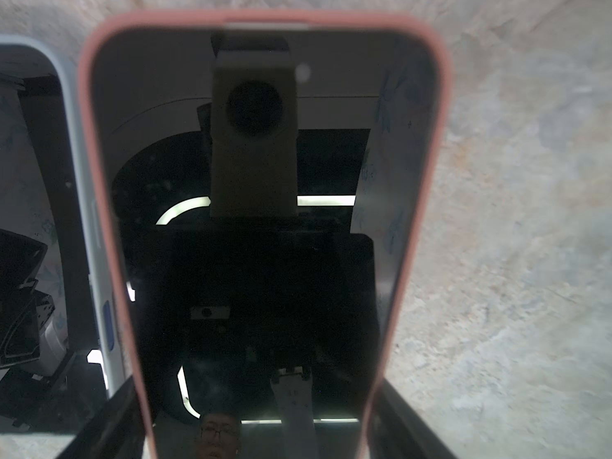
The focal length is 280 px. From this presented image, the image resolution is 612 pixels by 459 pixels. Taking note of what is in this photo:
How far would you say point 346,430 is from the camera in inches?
3.31

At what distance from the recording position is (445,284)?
132 mm

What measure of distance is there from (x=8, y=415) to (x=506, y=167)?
9.07 inches

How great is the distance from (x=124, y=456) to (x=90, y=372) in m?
0.048

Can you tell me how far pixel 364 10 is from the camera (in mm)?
100

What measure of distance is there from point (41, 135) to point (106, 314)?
0.216 feet

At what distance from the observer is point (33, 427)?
4.05 inches

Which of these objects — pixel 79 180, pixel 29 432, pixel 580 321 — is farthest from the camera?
pixel 580 321

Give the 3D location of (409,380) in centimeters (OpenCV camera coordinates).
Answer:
(4.7, 6.7, 14.2)

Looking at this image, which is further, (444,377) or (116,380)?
(444,377)

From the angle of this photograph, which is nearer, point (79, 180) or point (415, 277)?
point (79, 180)

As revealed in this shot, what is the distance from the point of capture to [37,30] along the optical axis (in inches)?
3.12

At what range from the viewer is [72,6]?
8.0 centimetres

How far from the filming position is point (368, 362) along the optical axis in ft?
0.265

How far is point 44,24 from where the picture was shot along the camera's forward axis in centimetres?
7.9

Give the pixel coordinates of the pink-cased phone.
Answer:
[247,260]

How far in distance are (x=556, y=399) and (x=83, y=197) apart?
226 millimetres

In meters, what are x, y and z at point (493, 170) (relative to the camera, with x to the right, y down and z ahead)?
(0.071, -0.021, 0.123)
